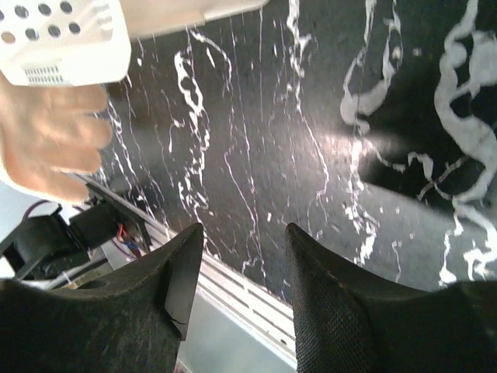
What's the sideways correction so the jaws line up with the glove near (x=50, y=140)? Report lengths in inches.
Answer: 6.9 left
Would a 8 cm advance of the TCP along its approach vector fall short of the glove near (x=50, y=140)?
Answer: yes
